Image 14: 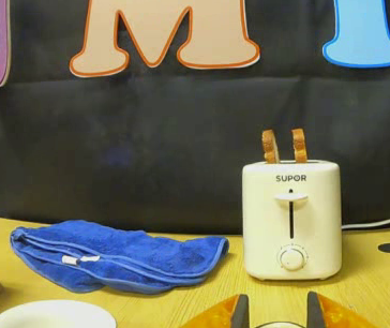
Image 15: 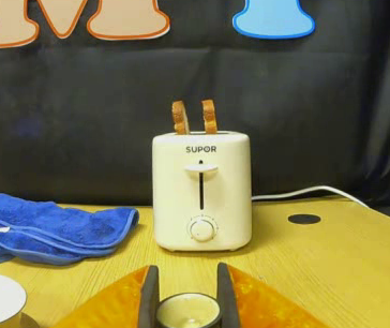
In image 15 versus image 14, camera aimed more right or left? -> right
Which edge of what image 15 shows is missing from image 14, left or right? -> right
